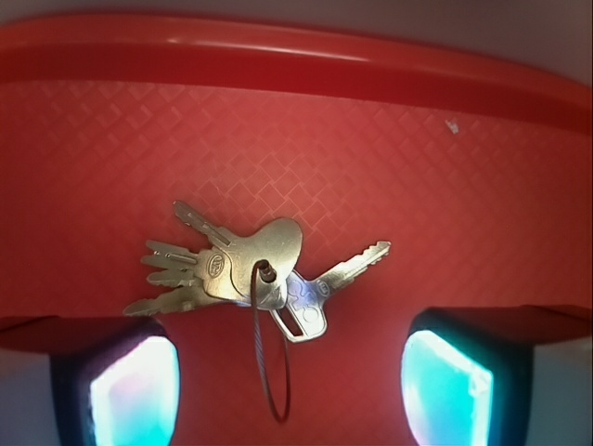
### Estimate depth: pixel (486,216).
Relative to the camera, pixel (486,216) sits at a depth of 14.0cm.

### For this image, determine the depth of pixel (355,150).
The distance from the camera to pixel (355,150) is 12.8cm.

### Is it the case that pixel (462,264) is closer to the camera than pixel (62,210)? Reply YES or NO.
NO.

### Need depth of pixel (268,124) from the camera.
Measured from the camera, pixel (268,124) is 12.3cm away.

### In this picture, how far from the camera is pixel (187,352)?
The camera sees pixel (187,352) at a depth of 12.3cm.

